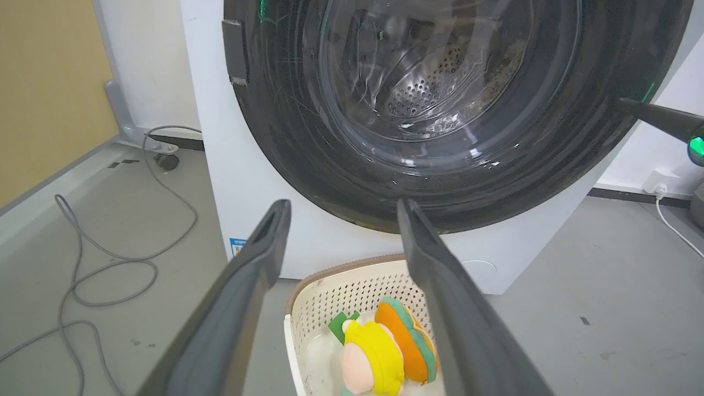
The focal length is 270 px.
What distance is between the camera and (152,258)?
0.629 m

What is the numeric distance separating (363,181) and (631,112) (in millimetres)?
347

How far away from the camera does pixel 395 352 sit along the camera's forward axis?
1.464 ft

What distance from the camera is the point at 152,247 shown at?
0.654 meters

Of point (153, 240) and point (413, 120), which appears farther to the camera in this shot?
point (153, 240)

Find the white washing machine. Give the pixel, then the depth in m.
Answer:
(247, 220), 0.482 m

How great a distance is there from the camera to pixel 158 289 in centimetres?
57.1

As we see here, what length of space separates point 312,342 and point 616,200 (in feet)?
4.491

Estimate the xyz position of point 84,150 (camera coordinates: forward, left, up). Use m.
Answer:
(0.771, 0.794, 0.125)

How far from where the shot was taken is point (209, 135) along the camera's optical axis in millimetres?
382

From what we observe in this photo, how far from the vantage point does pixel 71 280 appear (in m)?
0.557

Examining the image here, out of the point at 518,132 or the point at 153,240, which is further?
the point at 153,240

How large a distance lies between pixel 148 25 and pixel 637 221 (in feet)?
6.035

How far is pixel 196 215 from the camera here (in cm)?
75.4

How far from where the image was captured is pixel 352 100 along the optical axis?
39.2 centimetres

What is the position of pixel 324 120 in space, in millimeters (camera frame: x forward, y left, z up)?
(373, 36, 99)

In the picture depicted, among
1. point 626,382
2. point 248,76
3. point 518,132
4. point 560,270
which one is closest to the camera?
point 248,76

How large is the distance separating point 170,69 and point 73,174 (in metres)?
0.429
